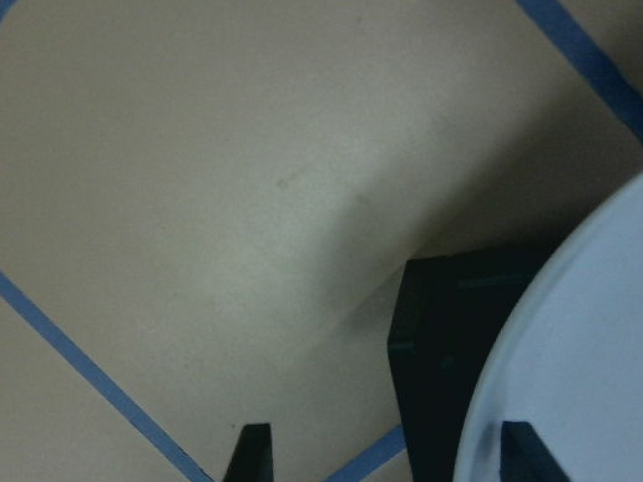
Point to the plate, then give the depth in cm.

<636, 316>, 16.2 centimeters

Estimate the distance from the camera to the spot at <596, 91>. Give it in cm. Leave out the unit.

19.3

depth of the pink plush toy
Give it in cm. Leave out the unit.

not in this picture

